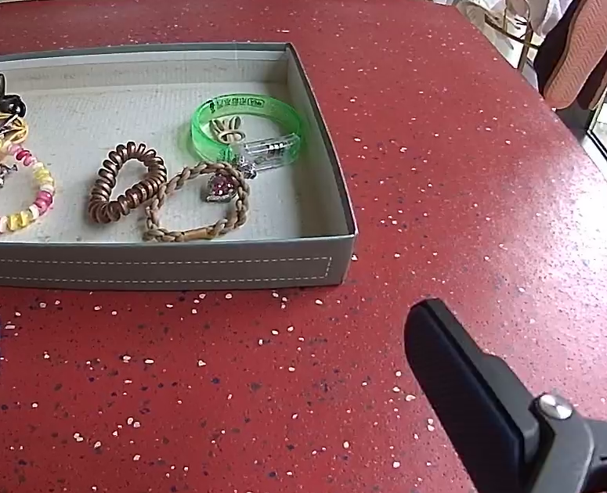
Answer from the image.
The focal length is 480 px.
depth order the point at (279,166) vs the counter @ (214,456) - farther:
the point at (279,166)
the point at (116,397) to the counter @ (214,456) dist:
5.0 centimetres
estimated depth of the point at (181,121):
32.3 centimetres
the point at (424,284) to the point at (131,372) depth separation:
5.5 centimetres
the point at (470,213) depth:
29.5 centimetres
